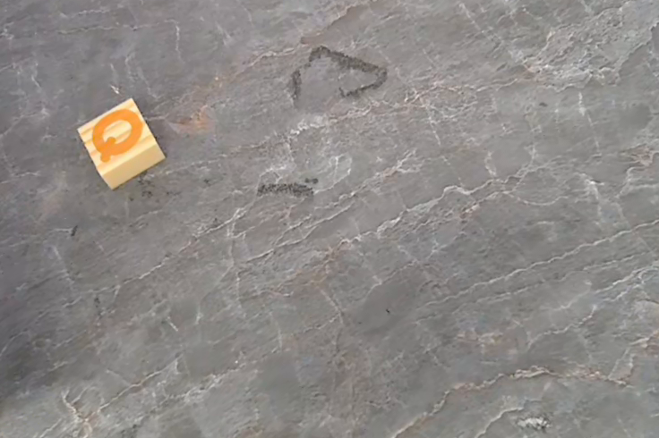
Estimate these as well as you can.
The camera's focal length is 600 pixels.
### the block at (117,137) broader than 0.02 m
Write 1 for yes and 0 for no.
1

